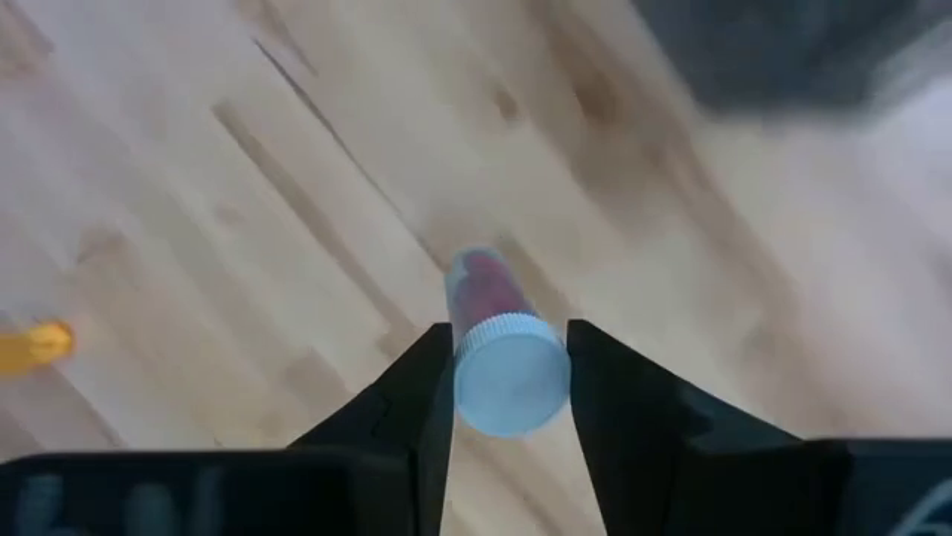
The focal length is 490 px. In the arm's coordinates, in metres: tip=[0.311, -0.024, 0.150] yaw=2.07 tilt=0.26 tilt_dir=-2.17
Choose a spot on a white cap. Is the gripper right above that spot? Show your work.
White cap: at (513, 367)
Spot straight below the gripper: (519, 347)
Error right in the picture ~ 0.000 m
Error up in the picture ~ 0.000 m
Picture right, in the arm's axes = (cos(yaw), sin(yaw)) = (cos(2.07), sin(2.07)) = (-0.479, 0.878)
Picture up, in the arm's axes = (-sin(yaw), cos(yaw)) = (-0.878, -0.479)
Move = error right * picture right + error up * picture up = 0.000 * (-0.479, 0.878) + 0.000 * (-0.878, -0.479) = (0.000, 0.000) m
Target = tip + move = (0.311, -0.024) + (0.000, 0.000) = (0.311, -0.024) m
Length of the move = sqrt(0.000**2 + 0.000**2) = 0.000 m
Lined up (within 0.02 m)? 0.000 < 0.02, so yes
